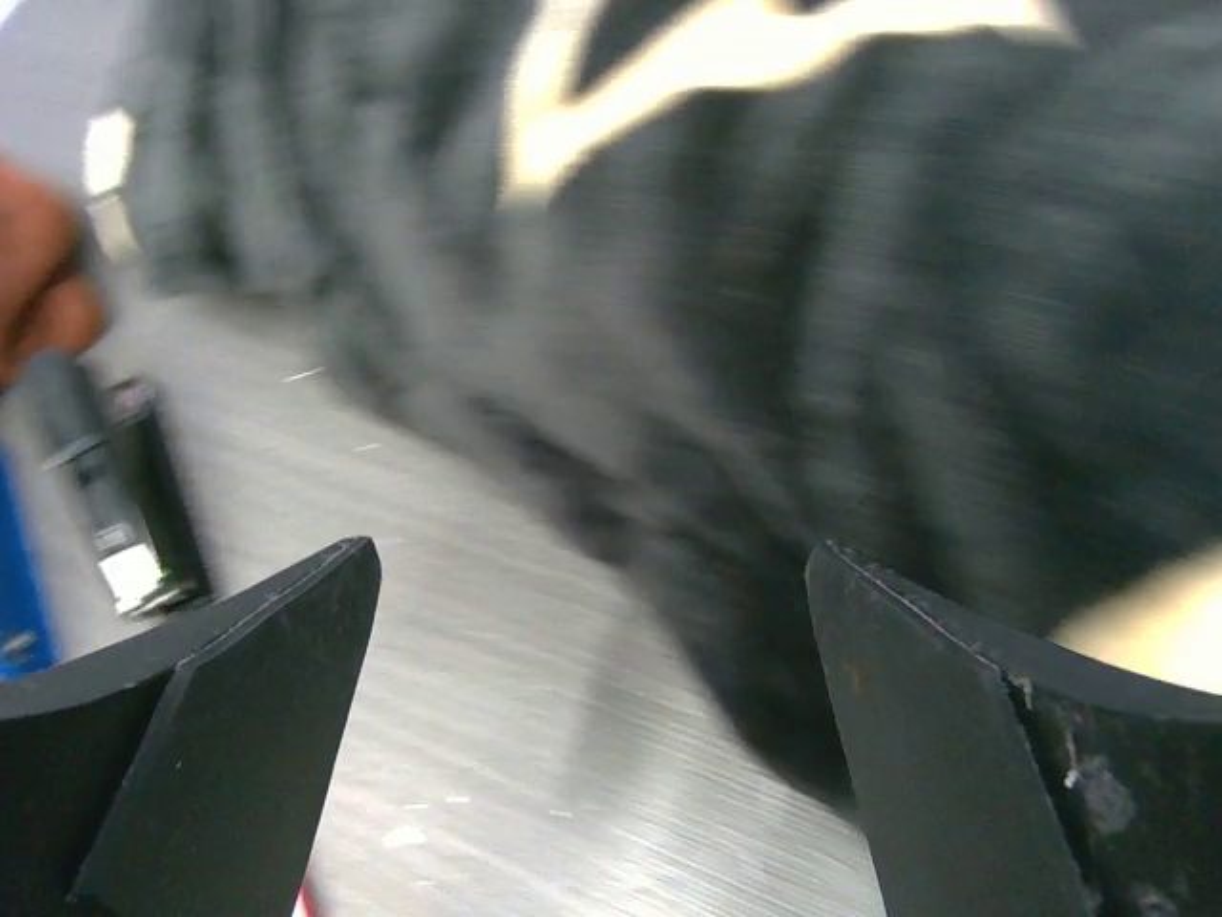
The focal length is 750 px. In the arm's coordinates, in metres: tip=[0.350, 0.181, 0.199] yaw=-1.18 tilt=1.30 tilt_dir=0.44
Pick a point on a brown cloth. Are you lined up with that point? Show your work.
Brown cloth: at (48, 300)
Spot straight below the gripper: (670, 689)
Gap right in the picture ≈ -0.350 m
Gap up in the picture ≈ 0.221 m
Picture right, in the arm's axes = (cos(yaw), sin(yaw)) = (cos(-1.18), sin(-1.18)) = (0.381, -0.925)
Picture up, in the arm's axes = (-sin(yaw), cos(yaw)) = (0.925, 0.381)
Move = gap right · picture right + gap up · picture up = -0.350 · (0.381, -0.925) + 0.221 · (0.925, 0.381) = (0.071, 0.408) m
Target = tip + move = (0.350, 0.181) + (0.071, 0.408) = (0.421, 0.589) m
Distance to move = √(0.071² + 0.408²) = 0.414 m
Lined up (within 0.02 m)? 0.414 ≥ 0.02, so no
